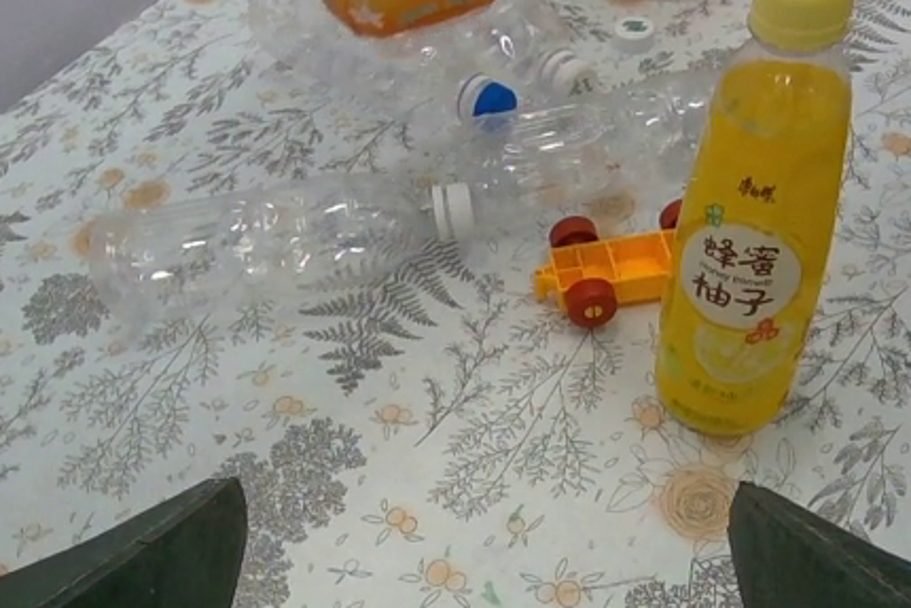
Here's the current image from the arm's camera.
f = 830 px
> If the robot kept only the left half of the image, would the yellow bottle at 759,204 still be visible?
no
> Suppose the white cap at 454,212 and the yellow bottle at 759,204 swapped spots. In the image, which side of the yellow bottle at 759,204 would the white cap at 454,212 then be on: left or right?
right
